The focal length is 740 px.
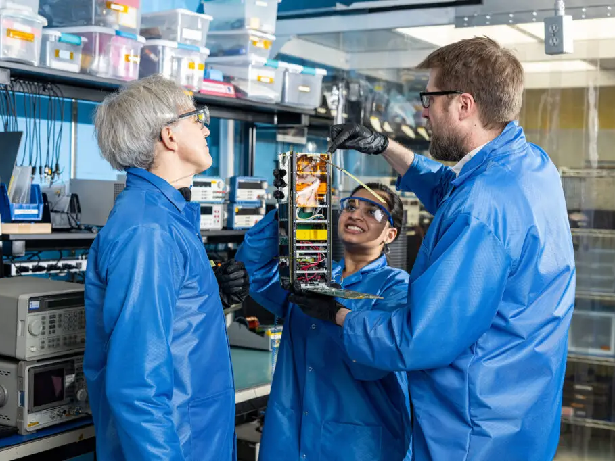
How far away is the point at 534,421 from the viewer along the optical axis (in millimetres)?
1814

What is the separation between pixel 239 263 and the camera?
7.57 ft

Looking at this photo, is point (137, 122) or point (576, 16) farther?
point (576, 16)

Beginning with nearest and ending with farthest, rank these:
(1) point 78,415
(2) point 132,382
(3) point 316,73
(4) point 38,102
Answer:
(2) point 132,382 < (1) point 78,415 < (4) point 38,102 < (3) point 316,73

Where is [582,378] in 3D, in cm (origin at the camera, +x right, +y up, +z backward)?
(167, -90, -449)

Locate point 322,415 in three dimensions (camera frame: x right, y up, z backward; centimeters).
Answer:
(4, -53, -215)

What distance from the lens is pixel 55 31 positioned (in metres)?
3.05

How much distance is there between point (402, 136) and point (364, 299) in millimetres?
2946

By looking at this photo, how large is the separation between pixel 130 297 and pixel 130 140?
1.42 feet

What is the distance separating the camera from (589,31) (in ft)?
14.4

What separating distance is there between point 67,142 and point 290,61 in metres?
1.93

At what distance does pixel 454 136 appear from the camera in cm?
198

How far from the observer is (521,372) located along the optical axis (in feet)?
5.87

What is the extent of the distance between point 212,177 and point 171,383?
2.28 m

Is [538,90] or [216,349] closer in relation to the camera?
[216,349]

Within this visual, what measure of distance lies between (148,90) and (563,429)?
362 cm

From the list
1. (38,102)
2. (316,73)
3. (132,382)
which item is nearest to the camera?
(132,382)

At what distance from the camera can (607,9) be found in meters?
4.14

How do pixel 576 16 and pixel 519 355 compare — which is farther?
pixel 576 16

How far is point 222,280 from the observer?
2.27m

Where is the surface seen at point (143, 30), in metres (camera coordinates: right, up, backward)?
(-0.80, 0.98, -3.64)

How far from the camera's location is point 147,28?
3.62 meters

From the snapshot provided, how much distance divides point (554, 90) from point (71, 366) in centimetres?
336
